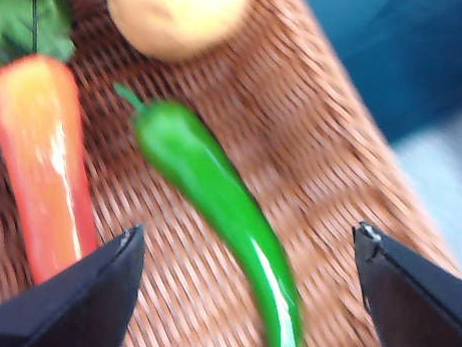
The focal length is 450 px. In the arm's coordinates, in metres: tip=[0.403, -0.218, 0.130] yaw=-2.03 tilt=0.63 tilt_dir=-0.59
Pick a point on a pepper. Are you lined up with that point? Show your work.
Pepper: at (224, 198)
Spot straight below the gripper: (234, 251)
Error right in the picture ≈ -0.005 m
Error up in the picture ≈ 0.023 m
Picture right, in the arm's axes = (cos(yaw), sin(yaw)) = (cos(-2.03), sin(-2.03)) = (-0.443, -0.896)
Picture up, in the arm's axes = (-sin(yaw), cos(yaw)) = (0.896, -0.443)
Move = error right * picture right + error up * picture up = -0.005 * (-0.443, -0.896) + 0.023 * (0.896, -0.443) = (0.023, -0.006) m
New position = tip + move = (0.403, -0.218) + (0.023, -0.006) = (0.426, -0.224) m
Distance to move = sqrt(0.023^2 + (-0.006)^2) = 0.024 m
Lined up (within 0.02 m)? 0.024 >= 0.02, so no
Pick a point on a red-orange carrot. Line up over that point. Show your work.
Red-orange carrot: at (39, 162)
Spot straight below the gripper: (234, 251)
Error right in the picture ≈ -0.087 m
Error up in the picture ≈ 0.037 m
Picture right, in the arm's axes = (cos(yaw), sin(yaw)) = (cos(-2.03), sin(-2.03)) = (-0.443, -0.896)
Picture up, in the arm's axes = (-sin(yaw), cos(yaw)) = (0.896, -0.443)
Move = error right * picture right + error up * picture up = -0.087 * (-0.443, -0.896) + 0.037 * (0.896, -0.443) = (0.072, 0.062) m
New position = tip + move = (0.403, -0.218) + (0.072, 0.062) = (0.475, -0.156) m
Distance to move = sqrt(0.072^2 + 0.062^2) = 0.095 m
Lined up to begin with (within 0.02 m)? 0.095 >= 0.02, so no
